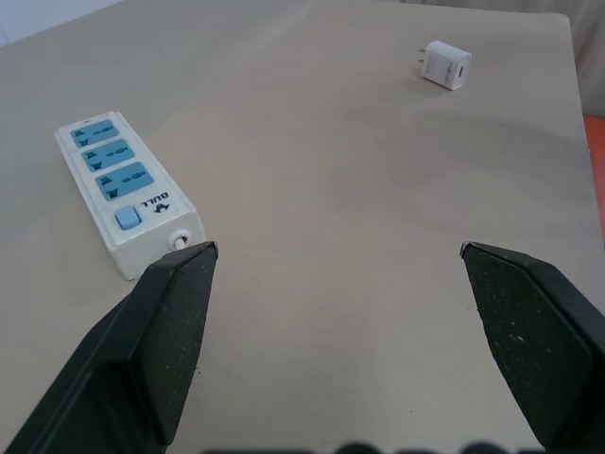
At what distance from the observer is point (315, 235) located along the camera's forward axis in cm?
25.7

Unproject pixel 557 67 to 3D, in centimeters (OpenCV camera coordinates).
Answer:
(30.1, -19.1, 43.5)

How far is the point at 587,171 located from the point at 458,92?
155mm

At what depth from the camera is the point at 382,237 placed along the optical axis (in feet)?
0.83

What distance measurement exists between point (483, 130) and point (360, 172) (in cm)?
13.4

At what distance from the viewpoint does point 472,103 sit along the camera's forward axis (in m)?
0.38

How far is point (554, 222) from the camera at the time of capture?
258 millimetres

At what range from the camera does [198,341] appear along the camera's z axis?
8.9cm

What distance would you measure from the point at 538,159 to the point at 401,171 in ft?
0.39

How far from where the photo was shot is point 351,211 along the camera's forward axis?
27.2 centimetres

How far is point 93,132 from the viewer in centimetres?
28.6

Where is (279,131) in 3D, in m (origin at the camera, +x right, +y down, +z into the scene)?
(-0.022, -0.090, 0.349)

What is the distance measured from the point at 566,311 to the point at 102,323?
0.264 ft

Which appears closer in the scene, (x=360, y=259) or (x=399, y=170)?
(x=360, y=259)

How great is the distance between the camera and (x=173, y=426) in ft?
0.23

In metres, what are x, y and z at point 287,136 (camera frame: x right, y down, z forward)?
(-0.013, -0.084, 0.343)

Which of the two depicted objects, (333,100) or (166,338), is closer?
(166,338)

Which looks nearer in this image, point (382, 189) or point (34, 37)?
point (382, 189)

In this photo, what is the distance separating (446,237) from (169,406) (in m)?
0.22

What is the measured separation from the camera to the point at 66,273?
0.24 m

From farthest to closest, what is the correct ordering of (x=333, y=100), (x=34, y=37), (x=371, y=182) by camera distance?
(x=34, y=37) → (x=333, y=100) → (x=371, y=182)

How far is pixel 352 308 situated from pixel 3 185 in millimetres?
307

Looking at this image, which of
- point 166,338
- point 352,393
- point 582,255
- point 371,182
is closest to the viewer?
point 166,338
